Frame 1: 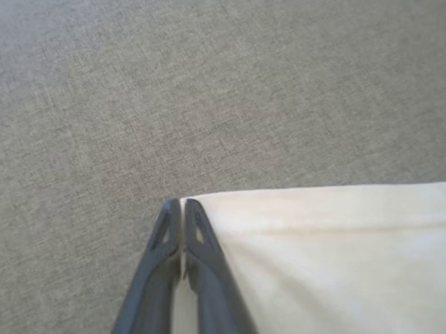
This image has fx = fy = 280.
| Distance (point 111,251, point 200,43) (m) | 0.081 |
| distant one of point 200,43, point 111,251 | point 200,43 |
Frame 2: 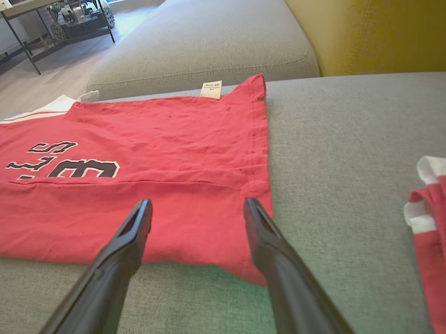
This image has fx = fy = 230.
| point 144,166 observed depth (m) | 0.206 |
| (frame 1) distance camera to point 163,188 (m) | 0.091 |
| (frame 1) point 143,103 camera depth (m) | 0.095 |
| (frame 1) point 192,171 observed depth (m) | 0.095 |
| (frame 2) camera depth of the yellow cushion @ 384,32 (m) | 0.409 |
